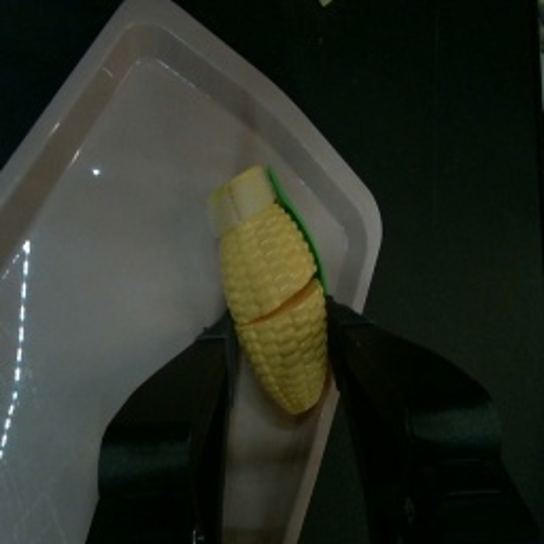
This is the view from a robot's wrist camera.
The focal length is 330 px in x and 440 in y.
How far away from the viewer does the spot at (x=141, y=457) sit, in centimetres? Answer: The depth is 6.9 cm.
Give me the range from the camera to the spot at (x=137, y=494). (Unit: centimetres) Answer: Somewhere near 6.9 cm.
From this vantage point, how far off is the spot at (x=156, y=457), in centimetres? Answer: It's about 6.9 cm away.
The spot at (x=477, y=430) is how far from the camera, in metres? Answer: 0.072 m from the camera.
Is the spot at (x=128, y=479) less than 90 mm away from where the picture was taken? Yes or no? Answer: Yes.
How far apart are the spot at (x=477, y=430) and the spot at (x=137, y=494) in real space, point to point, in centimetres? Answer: They're about 7.3 cm apart.
